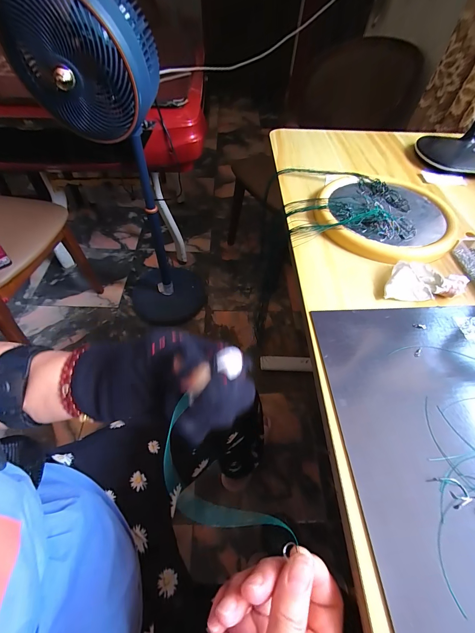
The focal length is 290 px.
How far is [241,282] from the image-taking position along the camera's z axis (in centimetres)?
145.7

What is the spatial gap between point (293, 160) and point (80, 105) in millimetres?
472

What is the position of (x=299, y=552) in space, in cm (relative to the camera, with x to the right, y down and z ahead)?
(3.9, 14.8, 18.0)

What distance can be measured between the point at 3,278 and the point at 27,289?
2.092ft

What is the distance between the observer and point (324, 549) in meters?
0.82

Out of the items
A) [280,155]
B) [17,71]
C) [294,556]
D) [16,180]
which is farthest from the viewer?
[16,180]

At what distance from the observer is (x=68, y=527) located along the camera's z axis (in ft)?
0.98

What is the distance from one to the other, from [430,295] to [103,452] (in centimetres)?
50.1

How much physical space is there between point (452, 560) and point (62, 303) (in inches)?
59.28

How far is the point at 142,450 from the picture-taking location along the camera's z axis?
465 millimetres

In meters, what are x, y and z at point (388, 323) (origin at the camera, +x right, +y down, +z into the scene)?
(0.154, 0.007, 0.292)

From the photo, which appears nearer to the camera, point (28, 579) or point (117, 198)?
point (28, 579)

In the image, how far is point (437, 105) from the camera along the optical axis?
690mm

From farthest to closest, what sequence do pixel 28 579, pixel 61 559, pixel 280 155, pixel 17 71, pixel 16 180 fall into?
pixel 16 180
pixel 17 71
pixel 280 155
pixel 61 559
pixel 28 579

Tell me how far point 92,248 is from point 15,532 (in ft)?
5.05

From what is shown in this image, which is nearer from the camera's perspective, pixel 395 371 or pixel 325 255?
pixel 395 371

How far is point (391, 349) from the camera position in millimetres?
273

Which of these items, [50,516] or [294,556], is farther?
[50,516]

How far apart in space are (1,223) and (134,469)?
3.432ft

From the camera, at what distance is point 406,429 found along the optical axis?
0.749ft

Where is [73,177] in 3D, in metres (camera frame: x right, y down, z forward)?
(-0.679, -0.577, 1.185)

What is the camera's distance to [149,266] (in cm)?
150.6

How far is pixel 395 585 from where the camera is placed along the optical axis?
17.6cm
